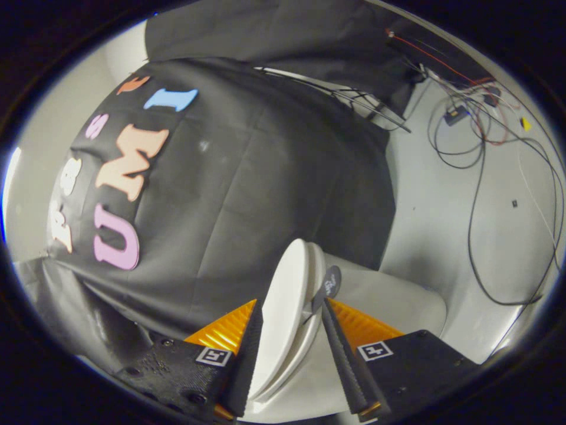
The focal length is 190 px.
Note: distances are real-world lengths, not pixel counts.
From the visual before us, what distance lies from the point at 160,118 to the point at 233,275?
3.077 feet

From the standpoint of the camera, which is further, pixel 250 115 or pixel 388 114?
pixel 388 114

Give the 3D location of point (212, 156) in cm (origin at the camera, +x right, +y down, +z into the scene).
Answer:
(-29.0, -26.1, 70.8)

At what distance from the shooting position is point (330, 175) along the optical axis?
73.0cm

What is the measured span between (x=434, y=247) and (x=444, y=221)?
0.322ft

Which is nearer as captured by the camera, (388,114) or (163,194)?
(163,194)

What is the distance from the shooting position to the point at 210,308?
0.742 metres

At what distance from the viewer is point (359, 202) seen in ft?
2.438

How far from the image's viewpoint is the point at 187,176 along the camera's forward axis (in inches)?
27.88

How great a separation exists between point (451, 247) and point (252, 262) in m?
0.710

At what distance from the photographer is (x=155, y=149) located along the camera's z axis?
688 millimetres

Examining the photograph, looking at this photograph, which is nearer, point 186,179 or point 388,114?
point 186,179

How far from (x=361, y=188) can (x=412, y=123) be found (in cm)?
47.4

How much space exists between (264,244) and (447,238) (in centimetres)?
64.9

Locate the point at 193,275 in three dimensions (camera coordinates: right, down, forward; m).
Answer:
(-0.397, 0.312, 0.726)

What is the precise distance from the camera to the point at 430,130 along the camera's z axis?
515mm

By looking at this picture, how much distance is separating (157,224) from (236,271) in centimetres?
43.0

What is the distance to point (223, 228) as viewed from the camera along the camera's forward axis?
720 millimetres

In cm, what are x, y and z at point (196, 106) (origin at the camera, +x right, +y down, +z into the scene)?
(-41.8, -57.2, 68.6)

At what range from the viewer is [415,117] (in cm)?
60.7

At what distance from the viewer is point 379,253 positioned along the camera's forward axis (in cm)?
75.6
